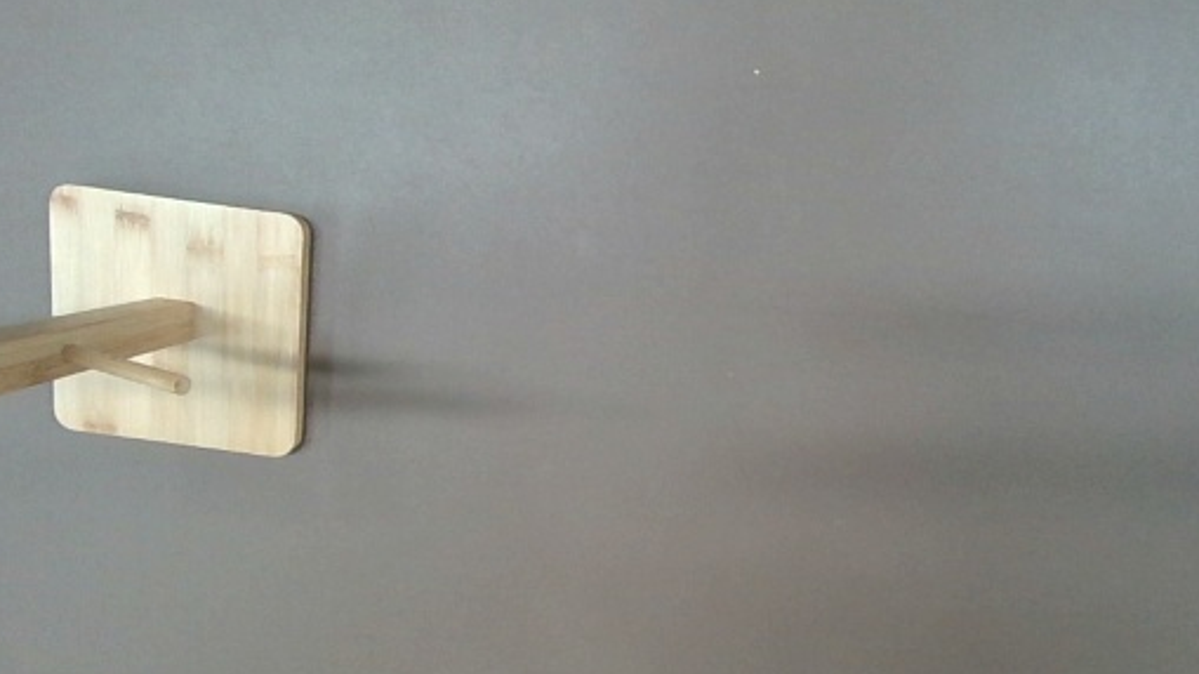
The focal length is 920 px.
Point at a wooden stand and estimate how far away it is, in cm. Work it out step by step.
Pixel: (184, 283)
Opposite edges: (108, 433), (137, 197)
Size in the image = √((137 - 108)² + (433 - 197)²) = 238 px
Real size ≈ 15.8 cm
Distance from the camera = focal length · real size / size in the image = 920 · 15.8 / 238 = 61.1 cm
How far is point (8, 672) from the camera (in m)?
0.65
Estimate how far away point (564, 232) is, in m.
0.58
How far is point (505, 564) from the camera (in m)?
0.64
